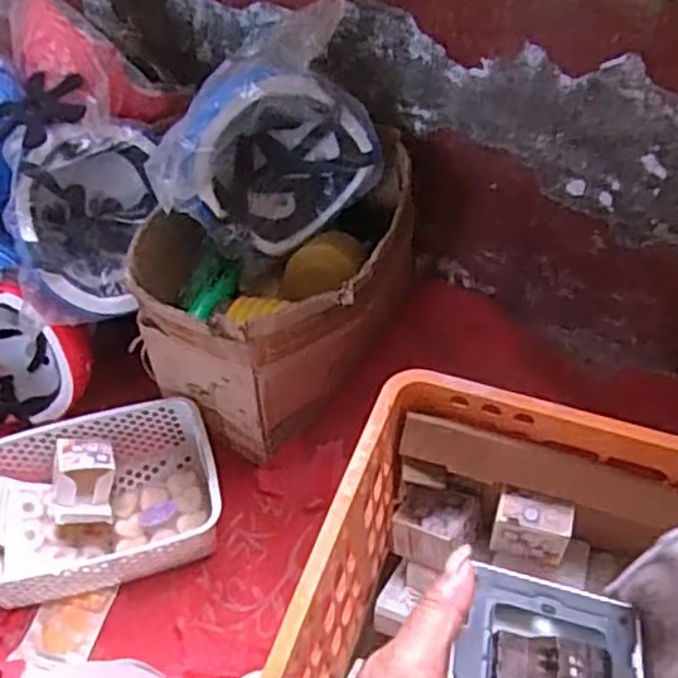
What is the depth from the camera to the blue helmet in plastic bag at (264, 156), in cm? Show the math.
Opposite edges: (330, 79), (210, 235)
Real size across the line of sight ~ 23.3 cm
Apparent size = sqrt((330 - 210)**2 + (235 - 79)**2) = 197 px
Focal length ~ 740 px
Depth = focal length * real size / apparent size = 740 * 23.3 / 197 = 87.5 cm
